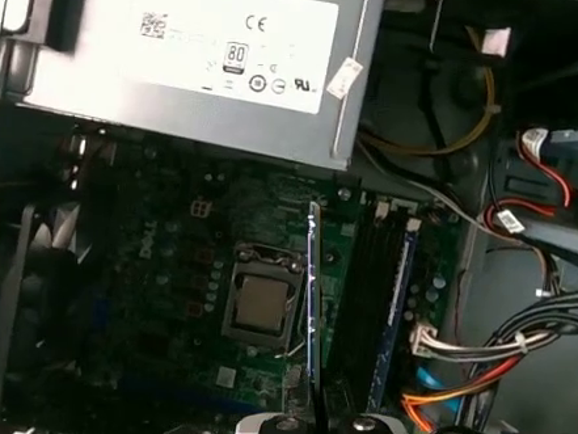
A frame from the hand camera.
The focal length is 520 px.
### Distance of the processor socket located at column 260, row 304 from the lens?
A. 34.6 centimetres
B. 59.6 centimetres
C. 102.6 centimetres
A

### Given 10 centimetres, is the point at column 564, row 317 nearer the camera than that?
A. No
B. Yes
A

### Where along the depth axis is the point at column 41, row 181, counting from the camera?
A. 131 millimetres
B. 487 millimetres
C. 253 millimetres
C

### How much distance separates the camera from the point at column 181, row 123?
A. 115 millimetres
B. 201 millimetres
B

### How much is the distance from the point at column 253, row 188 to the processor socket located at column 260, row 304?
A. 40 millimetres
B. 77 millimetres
B

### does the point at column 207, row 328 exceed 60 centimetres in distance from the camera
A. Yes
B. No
B

